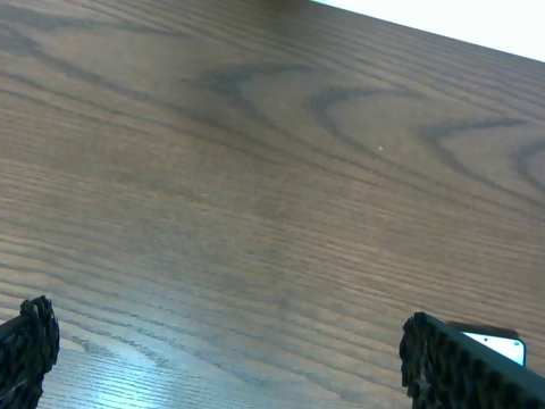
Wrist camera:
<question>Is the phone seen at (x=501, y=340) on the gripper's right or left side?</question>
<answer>right</answer>
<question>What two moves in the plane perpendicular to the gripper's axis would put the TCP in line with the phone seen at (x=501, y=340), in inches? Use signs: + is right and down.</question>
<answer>9.5, 7.0</answer>
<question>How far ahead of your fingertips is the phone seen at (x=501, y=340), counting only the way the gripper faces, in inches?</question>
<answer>6.6</answer>
